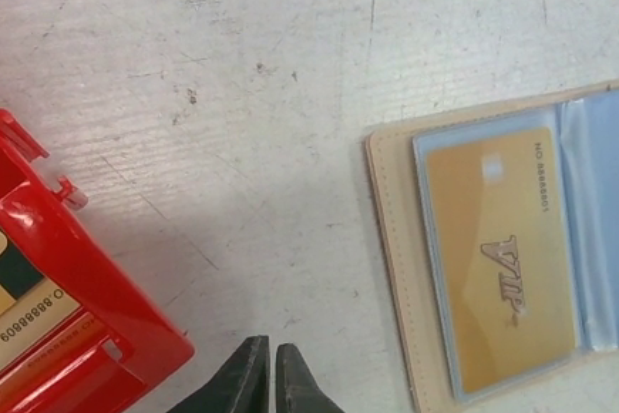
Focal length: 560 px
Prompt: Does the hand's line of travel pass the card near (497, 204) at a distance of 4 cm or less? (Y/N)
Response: N.

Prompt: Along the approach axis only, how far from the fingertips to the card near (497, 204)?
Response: That'd be 65 mm.

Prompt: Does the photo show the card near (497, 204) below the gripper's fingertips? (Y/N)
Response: N.

